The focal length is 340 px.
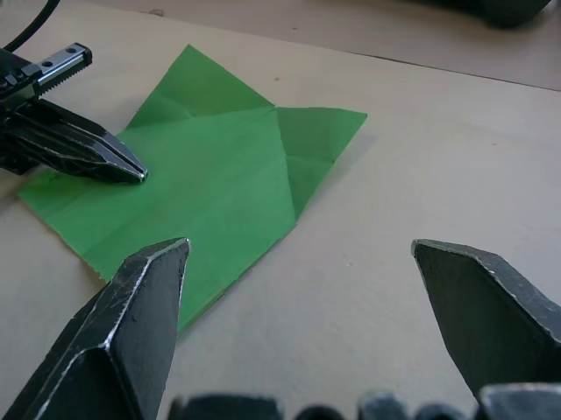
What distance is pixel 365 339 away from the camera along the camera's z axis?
13.0 centimetres

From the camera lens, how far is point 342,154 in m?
0.20

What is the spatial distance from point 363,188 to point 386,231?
28 millimetres

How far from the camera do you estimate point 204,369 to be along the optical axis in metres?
0.13

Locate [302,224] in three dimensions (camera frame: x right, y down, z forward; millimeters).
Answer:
(11, 8, 169)

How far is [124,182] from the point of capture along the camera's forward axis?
0.20 metres

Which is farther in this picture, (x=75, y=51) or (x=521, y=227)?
(x=75, y=51)

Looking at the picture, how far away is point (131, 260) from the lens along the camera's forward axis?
3.12 inches

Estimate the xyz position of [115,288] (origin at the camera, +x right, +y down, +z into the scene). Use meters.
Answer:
(-0.034, 0.016, 0.069)

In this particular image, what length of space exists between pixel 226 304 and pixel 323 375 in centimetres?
4.8

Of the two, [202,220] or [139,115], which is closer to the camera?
[202,220]

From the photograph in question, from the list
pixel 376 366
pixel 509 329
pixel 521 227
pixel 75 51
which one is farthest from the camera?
pixel 75 51

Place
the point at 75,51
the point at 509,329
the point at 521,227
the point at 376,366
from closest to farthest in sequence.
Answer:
the point at 509,329
the point at 376,366
the point at 521,227
the point at 75,51

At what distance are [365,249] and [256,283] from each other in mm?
52

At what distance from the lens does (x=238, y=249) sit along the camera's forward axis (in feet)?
0.53

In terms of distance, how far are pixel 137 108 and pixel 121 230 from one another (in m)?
0.11

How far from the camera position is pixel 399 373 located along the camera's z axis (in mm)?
121

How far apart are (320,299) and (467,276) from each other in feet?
0.24

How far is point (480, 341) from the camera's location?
0.07m

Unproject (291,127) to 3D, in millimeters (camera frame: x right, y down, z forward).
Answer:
(7, -50, 213)

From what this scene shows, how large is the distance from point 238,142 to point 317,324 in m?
0.12

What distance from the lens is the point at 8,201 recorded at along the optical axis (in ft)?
0.67

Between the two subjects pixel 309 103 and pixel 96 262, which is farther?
pixel 309 103
